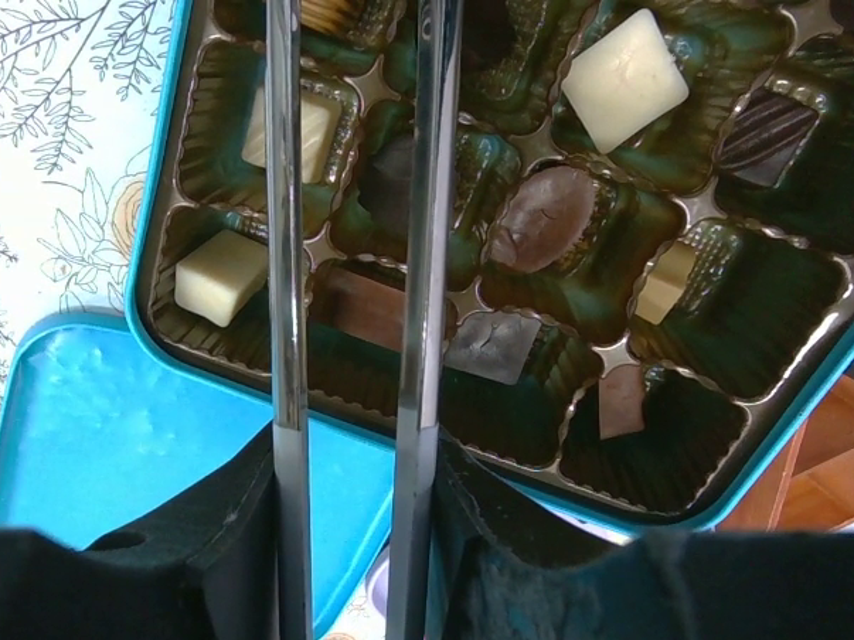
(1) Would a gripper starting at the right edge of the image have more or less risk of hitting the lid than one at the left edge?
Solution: less
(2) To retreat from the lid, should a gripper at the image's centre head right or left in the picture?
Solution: right
